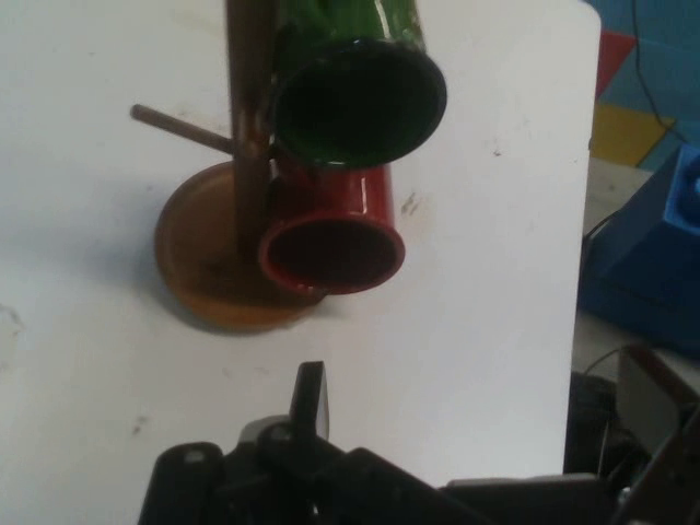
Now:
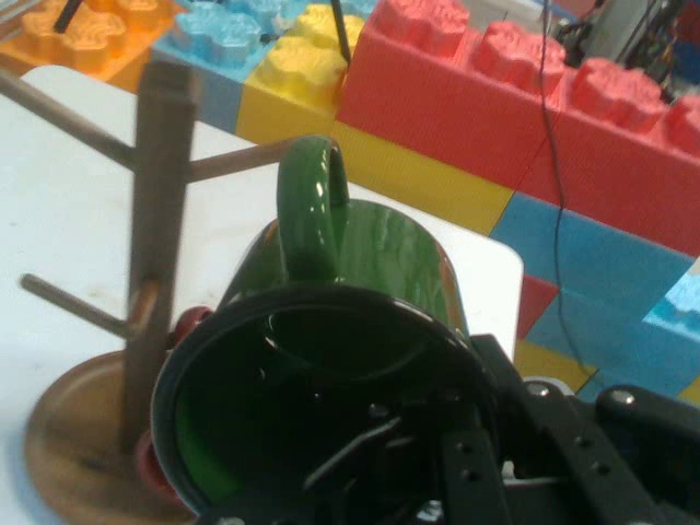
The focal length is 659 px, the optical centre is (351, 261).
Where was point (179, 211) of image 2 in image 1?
[268, 27]
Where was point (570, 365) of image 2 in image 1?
[647, 120]
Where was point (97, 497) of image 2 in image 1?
[230, 291]
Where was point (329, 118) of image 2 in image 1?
out of view
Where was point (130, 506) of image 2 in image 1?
[259, 296]
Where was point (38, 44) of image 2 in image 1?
out of view
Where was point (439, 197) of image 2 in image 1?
out of view
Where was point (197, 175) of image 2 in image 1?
out of view
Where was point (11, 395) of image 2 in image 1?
[134, 215]
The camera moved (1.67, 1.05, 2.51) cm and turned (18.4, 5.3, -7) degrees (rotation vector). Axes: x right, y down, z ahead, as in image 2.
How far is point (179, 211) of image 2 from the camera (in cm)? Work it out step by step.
Same point in image 1: (268, 27)
Lens distortion: small
Without the rotation = (268, 27) rotated by (-18.4, -5.3, 7) degrees = (227, 234)
Disparity in x = 227 - 179 = 48 px
Pixels from centre = 227 - 351 = -124 px
Depth = (focal length · move right - pixels from centre · move ahead) / disparity = (659 · 1.67 - (-124) · 2.51) / 48 = (1100.53 - (-311.24)) / 48 = 1411.77 / 48 = 29.4 cm
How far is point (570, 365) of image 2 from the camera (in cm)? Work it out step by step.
Same point in image 1: (647, 120)
Lens distortion: small
Without the rotation = (647, 120) rotated by (-18.4, -5.3, 7) degrees = (576, 367)
Disparity in x = 576 - 570 = 6 px, too small to triangulate
Depth ≈ 122.8 cm
